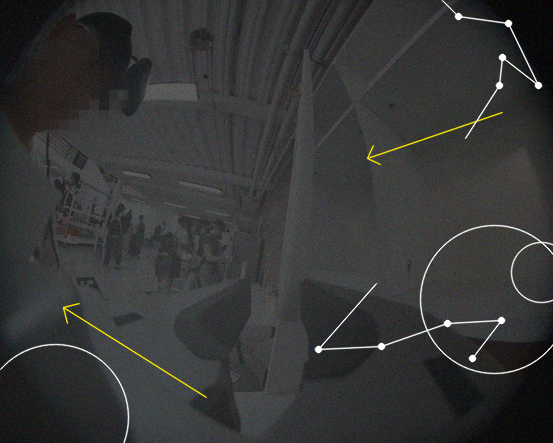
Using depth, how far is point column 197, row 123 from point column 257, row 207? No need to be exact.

roughly 2.6 m

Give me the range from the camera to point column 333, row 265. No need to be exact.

roughly 0.4 m

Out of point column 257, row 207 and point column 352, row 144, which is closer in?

point column 352, row 144

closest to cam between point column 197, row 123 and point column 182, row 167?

point column 197, row 123

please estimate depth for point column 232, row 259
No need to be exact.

roughly 2.3 m

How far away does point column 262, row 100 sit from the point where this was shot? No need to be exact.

roughly 1.3 m

